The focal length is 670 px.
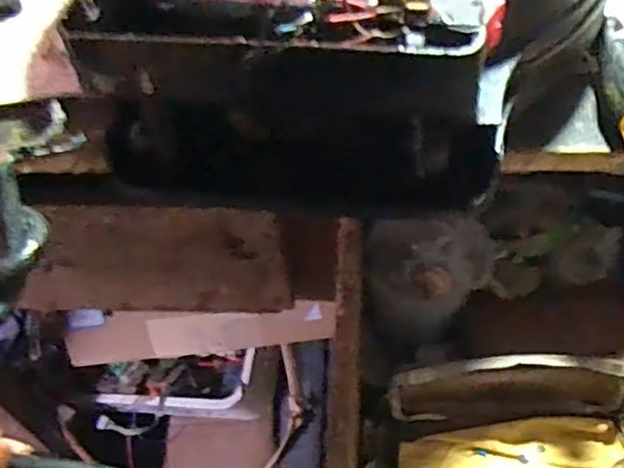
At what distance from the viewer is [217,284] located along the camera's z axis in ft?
1.700

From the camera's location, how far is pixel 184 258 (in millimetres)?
495

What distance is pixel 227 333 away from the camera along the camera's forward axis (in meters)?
0.828

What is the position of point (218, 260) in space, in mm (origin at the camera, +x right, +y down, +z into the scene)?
(-68, 20, 493)

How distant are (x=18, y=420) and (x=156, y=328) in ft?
0.791

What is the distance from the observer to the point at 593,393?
0.424 meters

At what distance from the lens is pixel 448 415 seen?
0.434 meters

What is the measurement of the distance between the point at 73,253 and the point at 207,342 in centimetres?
35.3

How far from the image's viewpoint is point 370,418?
0.453 meters

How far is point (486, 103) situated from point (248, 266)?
0.844 feet

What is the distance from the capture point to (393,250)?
47.9 centimetres

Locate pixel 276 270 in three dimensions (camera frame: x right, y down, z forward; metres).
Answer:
(-0.025, 0.028, 0.495)

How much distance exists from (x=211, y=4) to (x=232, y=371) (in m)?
0.648

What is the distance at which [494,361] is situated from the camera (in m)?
0.413

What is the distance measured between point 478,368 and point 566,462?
8.7 cm

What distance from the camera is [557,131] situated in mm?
361

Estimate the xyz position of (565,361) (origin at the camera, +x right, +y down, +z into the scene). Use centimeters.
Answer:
(15.9, 8.0, 40.5)
